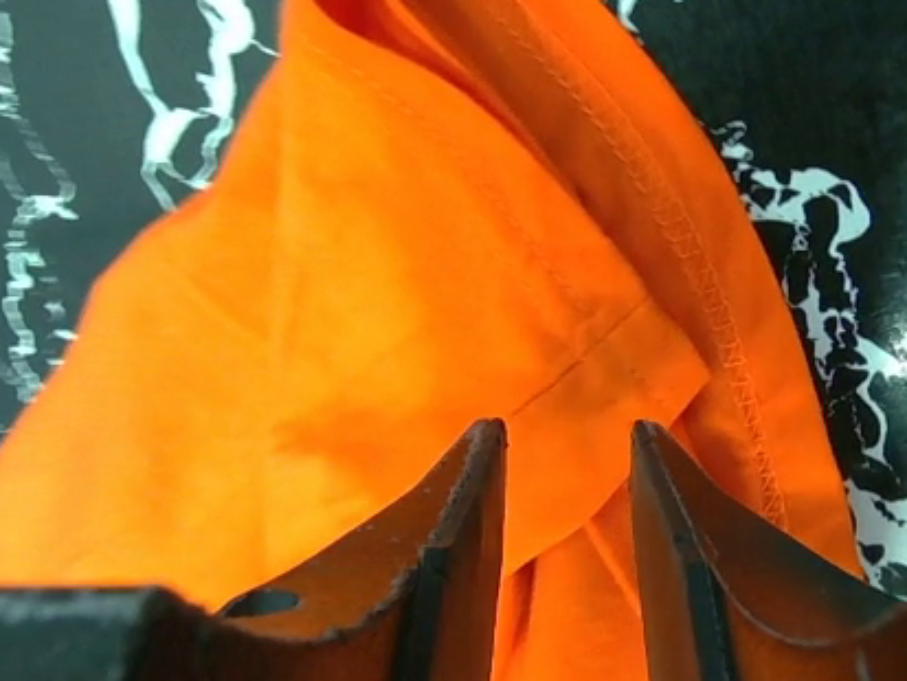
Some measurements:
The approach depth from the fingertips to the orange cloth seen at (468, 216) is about 37 millimetres.
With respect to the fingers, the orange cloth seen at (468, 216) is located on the left.
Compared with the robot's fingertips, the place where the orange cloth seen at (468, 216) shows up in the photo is higher.
